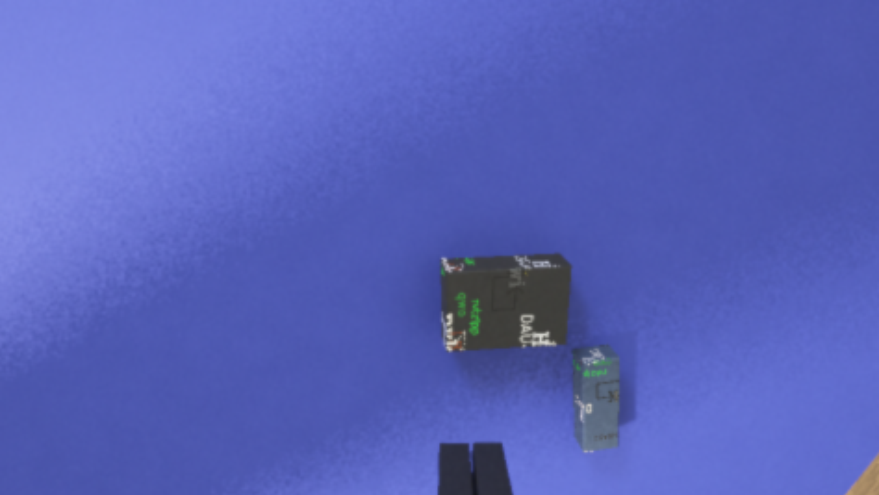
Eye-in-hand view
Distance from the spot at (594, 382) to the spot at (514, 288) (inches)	3
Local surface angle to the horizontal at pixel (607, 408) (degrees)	1
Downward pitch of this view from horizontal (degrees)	72
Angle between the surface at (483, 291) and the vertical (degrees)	90
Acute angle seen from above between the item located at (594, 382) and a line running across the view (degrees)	85
